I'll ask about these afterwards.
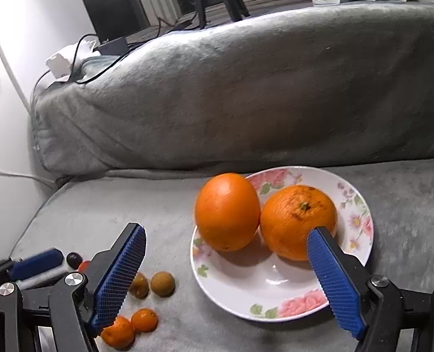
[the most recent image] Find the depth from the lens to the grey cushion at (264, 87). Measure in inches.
10.5 inches
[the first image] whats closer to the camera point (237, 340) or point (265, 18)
Point (237, 340)
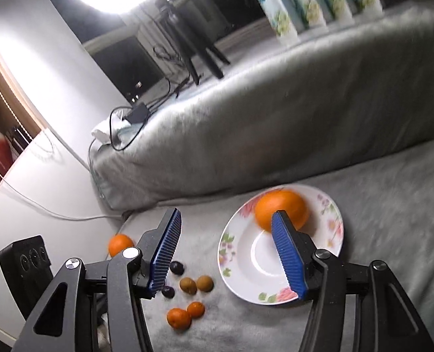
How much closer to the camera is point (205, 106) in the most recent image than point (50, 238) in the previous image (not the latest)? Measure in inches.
4.1 inches
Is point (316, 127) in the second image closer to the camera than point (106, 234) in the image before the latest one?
Yes
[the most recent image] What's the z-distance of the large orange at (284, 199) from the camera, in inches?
10.1 inches
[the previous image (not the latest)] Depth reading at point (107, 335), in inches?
7.9 inches
